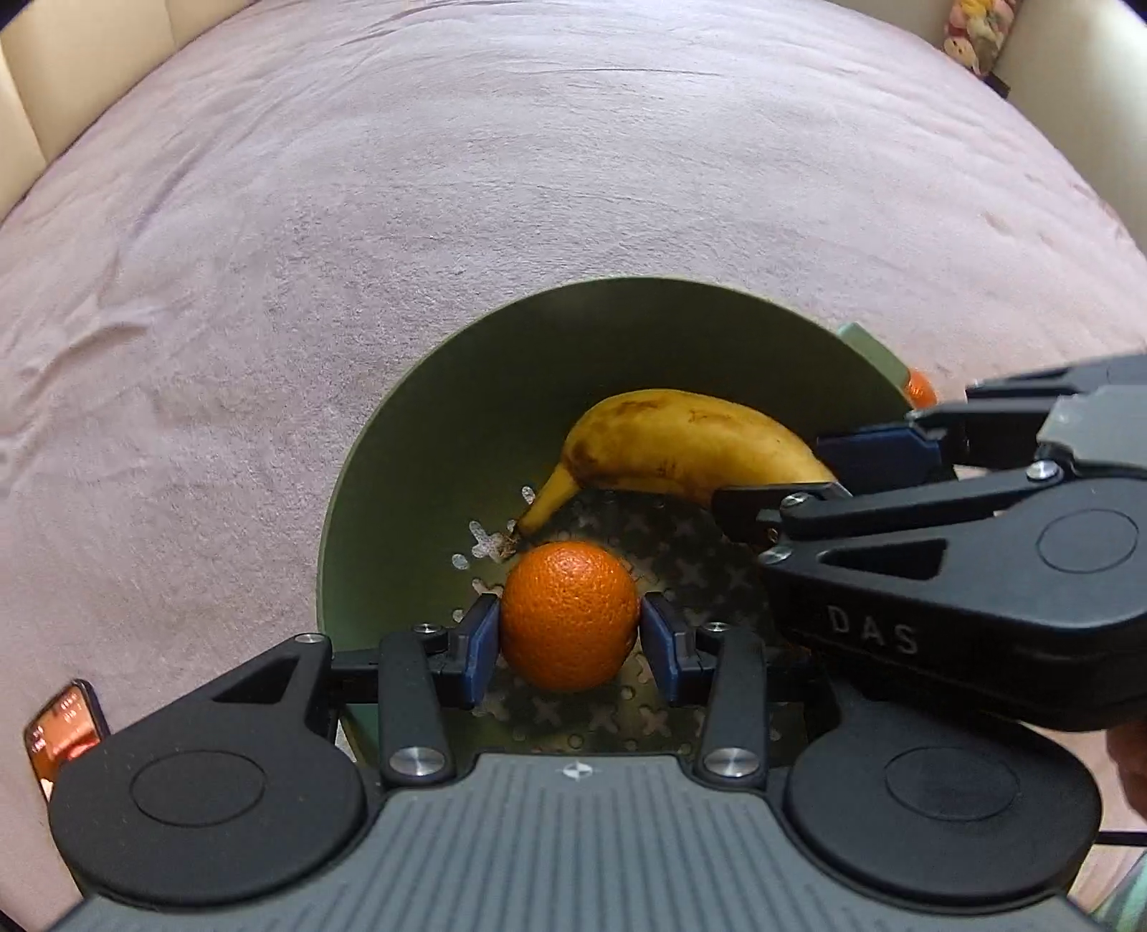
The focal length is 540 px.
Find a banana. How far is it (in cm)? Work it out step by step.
Position in the image: (667, 441)
Edge pixels: (655, 389), (673, 495)
Apparent size = sqrt((673 - 655)**2 + (495 - 389)**2) = 108 px
True size ~ 3.8 cm
Distance from the camera = focal length * true size / apparent size = 540 * 3.8 / 108 = 19.0 cm
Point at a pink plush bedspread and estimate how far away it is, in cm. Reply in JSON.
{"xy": [332, 183], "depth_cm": 32.2}
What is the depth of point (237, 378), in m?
0.24
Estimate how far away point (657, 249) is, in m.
0.29
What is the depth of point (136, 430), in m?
0.22
